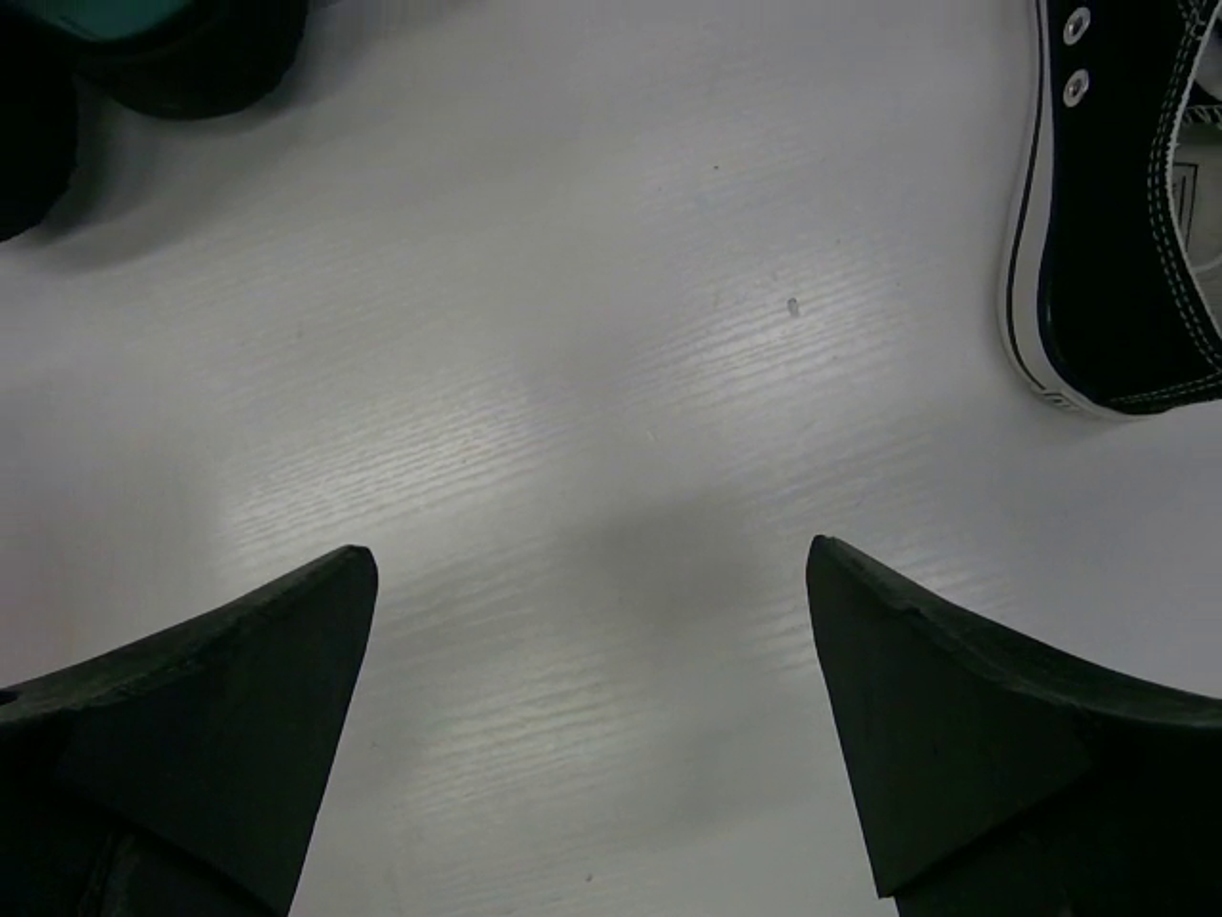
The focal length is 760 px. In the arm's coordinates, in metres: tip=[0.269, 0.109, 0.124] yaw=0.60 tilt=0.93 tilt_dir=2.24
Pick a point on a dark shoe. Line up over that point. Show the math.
Dark shoe: pixel (35, 85)
Spot straight below the gripper: (628, 538)
Error right in the image ≈ -0.163 m
Error up in the image ≈ 0.132 m
Image right, in the arm's axes = (cos(yaw), sin(yaw)) = (cos(0.60), sin(0.60)) = (0.825, 0.565)
Image up, in the arm's axes = (-sin(yaw), cos(yaw)) = (-0.565, 0.825)
Move = error right × image right + error up × image up = -0.163 × (0.825, 0.565) + 0.132 × (-0.565, 0.825) = (-0.209, 0.017) m
Target = tip + move = (0.269, 0.109) + (-0.209, 0.017) = (0.060, 0.126) m
Distance to move = √((-0.209)² + 0.017²) = 0.210 m
Lined up already (within 0.02 m)? 0.210 ≥ 0.02, so no
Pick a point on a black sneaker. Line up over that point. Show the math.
Black sneaker: pixel (1110, 323)
Spot straight below the gripper: (628, 538)
Error right in the image ≈ 0.128 m
Error up in the image ≈ 0.056 m
Image right, in the arm's axes = (cos(yaw), sin(yaw)) = (cos(0.60), sin(0.60)) = (0.825, 0.565)
Image up, in the arm's axes = (-sin(yaw), cos(yaw)) = (-0.565, 0.825)
Move = error right × image right + error up × image up = 0.128 × (0.825, 0.565) + 0.056 × (-0.565, 0.825) = (0.074, 0.119) m
Target = tip + move = (0.269, 0.109) + (0.074, 0.119) = (0.343, 0.228) m
Distance to move = √(0.074² + 0.119²) = 0.140 m
Lined up already (within 0.02 m)? 0.140 ≥ 0.02, so no
